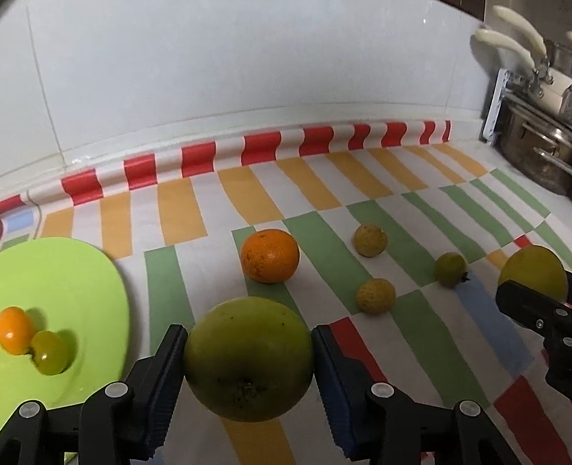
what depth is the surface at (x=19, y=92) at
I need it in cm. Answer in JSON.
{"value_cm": 20.1}
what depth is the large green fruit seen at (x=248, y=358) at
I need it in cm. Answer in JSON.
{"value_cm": 9.0}
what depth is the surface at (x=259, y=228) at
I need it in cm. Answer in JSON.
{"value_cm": 27.2}
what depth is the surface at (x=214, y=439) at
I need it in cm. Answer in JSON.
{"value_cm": 13.6}
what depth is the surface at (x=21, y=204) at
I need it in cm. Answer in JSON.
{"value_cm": 24.9}
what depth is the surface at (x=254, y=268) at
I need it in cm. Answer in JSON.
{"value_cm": 20.9}
